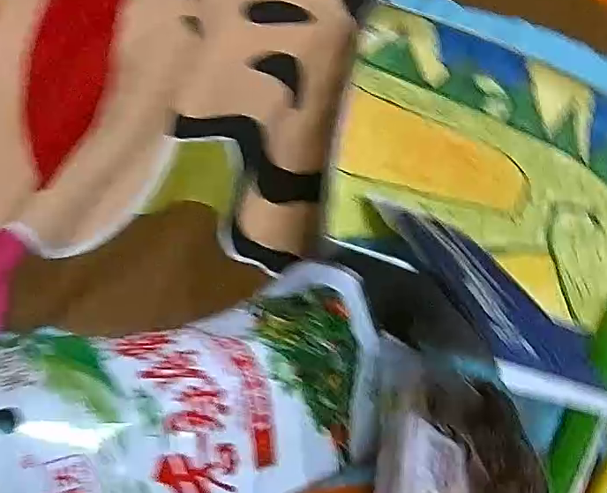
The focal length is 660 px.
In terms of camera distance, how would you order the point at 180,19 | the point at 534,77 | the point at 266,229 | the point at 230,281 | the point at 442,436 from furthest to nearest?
the point at 534,77 > the point at 180,19 > the point at 266,229 > the point at 230,281 > the point at 442,436

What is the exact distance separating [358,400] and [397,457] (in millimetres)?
38

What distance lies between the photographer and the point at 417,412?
20.0 centimetres

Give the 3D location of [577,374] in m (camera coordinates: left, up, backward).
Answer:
(-0.083, -0.036, -0.182)

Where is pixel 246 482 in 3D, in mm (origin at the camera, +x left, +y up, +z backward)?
(15, -65, -173)

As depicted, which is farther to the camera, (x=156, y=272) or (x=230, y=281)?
(x=230, y=281)

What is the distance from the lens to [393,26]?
0.432m

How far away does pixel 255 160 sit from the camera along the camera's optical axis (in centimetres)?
29.9

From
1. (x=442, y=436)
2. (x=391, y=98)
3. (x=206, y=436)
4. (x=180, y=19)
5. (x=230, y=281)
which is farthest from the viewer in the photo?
(x=391, y=98)

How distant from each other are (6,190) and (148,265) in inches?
2.54

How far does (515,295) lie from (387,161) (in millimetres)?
141

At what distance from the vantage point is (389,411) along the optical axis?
203mm

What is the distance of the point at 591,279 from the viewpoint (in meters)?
0.337

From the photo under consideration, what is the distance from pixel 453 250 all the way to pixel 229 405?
12.1 centimetres

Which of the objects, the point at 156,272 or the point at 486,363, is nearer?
the point at 486,363

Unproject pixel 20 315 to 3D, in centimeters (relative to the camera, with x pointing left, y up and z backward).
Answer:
(8.9, -2.0, -19.2)

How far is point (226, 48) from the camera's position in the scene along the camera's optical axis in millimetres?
345

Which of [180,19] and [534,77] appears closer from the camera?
[180,19]

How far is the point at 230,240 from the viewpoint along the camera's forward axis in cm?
27.3

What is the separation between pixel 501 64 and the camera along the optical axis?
1.440 ft

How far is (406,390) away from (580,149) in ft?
0.975

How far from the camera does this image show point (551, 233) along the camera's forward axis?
0.354m

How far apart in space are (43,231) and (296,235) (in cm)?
12.0
